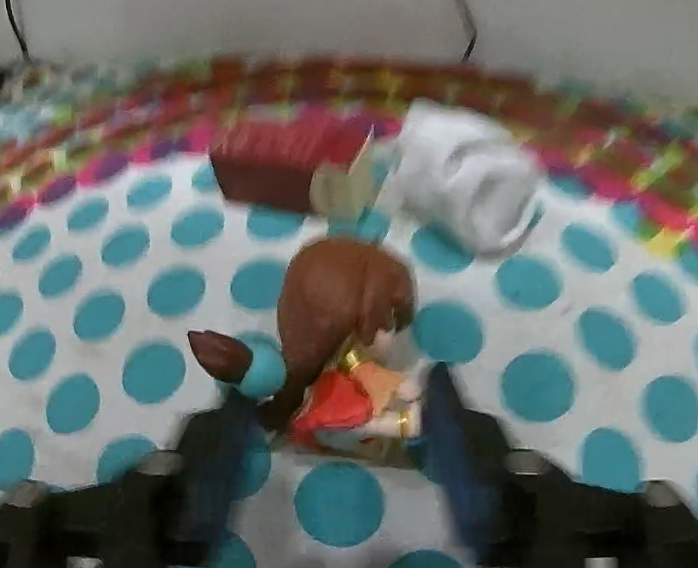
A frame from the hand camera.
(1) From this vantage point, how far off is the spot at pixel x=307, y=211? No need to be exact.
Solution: Roughly 0.18 m.
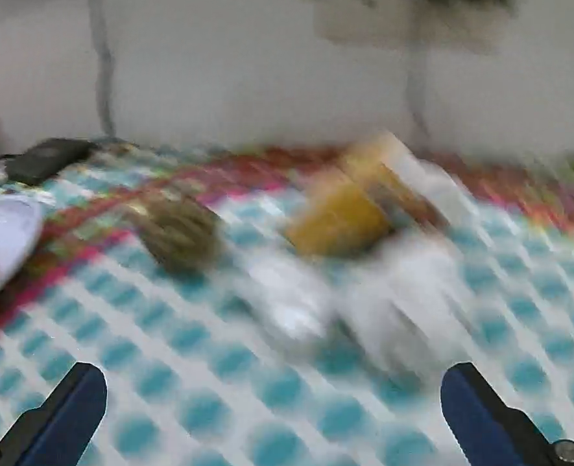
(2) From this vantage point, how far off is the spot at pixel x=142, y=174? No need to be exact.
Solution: Roughly 0.42 m.
